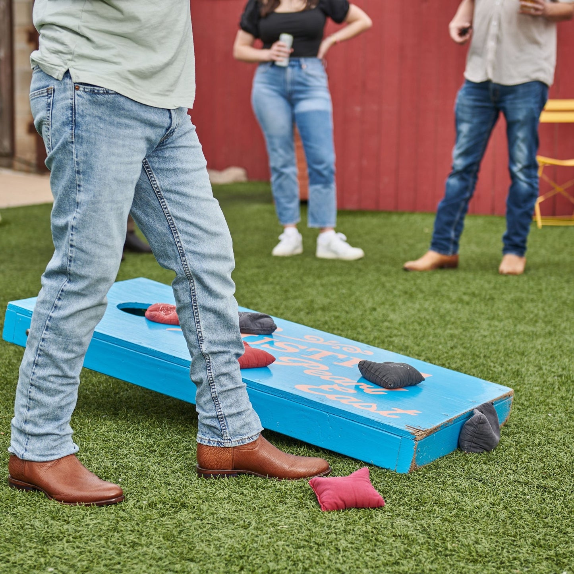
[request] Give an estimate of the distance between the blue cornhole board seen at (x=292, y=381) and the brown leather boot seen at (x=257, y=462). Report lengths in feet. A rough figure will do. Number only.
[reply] 1
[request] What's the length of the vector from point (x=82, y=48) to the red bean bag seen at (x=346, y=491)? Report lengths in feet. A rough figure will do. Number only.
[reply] 3
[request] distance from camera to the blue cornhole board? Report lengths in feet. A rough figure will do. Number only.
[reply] 9
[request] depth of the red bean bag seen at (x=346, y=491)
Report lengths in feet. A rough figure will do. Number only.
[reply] 8
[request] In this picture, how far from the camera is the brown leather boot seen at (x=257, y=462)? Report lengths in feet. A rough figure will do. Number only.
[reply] 8
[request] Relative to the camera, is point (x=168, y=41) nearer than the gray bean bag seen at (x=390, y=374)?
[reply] yes
